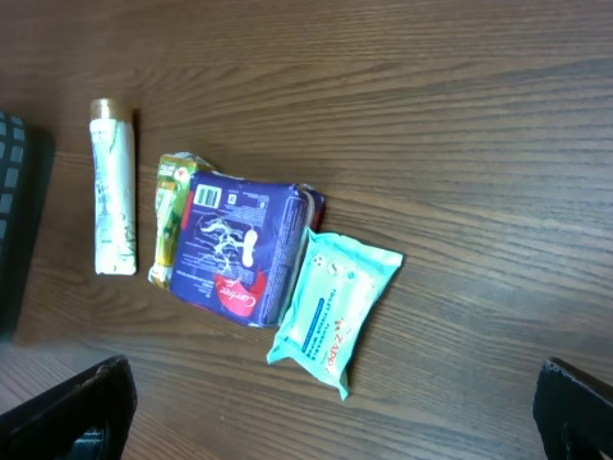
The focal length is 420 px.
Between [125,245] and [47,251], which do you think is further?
[47,251]

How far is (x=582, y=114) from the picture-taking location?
0.925 ft

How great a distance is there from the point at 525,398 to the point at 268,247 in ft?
0.728

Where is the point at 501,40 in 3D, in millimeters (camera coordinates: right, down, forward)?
(155, -151, 317)

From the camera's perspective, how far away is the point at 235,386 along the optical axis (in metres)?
0.418

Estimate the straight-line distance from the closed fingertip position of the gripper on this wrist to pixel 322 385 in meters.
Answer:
0.292

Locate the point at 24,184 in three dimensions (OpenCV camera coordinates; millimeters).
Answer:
(-397, -64, 607)

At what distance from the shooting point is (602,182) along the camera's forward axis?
0.272 metres

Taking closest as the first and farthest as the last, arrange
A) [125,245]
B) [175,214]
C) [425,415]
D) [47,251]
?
[425,415], [175,214], [125,245], [47,251]

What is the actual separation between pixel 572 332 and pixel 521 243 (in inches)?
2.73

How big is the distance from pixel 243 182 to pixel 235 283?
0.294 ft

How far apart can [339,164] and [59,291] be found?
0.455 m

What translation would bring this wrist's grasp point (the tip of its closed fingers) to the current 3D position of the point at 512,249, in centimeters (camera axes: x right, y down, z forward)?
(14.7, -2.0, 20.3)

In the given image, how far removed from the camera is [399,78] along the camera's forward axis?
360 mm

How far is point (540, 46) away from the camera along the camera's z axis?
30.1 centimetres

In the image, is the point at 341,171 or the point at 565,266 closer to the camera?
the point at 565,266

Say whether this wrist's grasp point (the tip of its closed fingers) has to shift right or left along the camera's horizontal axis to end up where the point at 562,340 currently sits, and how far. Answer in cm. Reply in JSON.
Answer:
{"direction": "right", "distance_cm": 17.1}

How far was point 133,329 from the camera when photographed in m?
0.506

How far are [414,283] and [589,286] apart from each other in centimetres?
12.3

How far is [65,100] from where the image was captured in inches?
25.34

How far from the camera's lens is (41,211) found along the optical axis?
64.1cm

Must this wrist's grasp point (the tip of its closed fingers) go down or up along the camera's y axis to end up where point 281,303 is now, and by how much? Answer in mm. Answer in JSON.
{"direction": "down", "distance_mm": 27}

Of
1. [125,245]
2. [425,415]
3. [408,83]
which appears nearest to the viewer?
[425,415]

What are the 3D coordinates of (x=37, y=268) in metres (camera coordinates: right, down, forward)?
(-0.395, 0.057, 0.632)

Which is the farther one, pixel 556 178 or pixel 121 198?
pixel 121 198

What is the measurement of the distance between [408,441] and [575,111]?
280 millimetres

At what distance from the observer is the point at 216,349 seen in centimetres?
43.6
